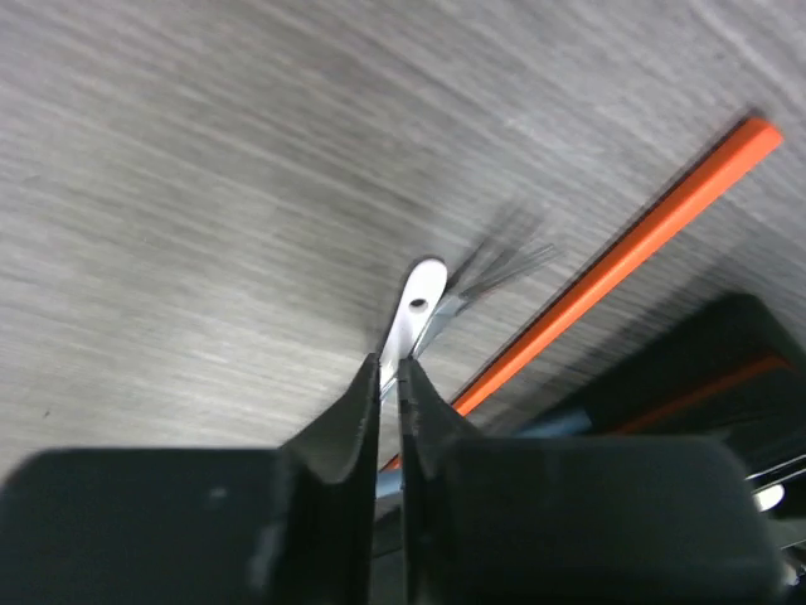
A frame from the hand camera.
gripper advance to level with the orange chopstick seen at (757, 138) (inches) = 0.6
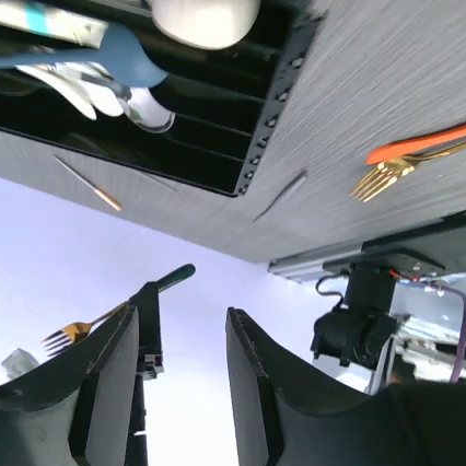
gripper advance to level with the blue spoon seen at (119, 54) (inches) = 6.7
